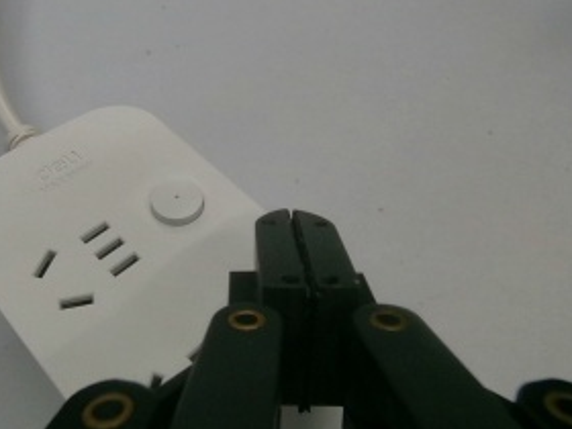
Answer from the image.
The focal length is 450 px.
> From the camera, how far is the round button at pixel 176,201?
About 4.6 inches
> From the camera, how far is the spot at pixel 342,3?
About 9.8 inches
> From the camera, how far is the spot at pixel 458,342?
About 5.7 inches
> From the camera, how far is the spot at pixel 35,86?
About 7.0 inches
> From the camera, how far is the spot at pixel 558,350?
About 5.9 inches
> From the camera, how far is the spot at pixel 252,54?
About 8.3 inches
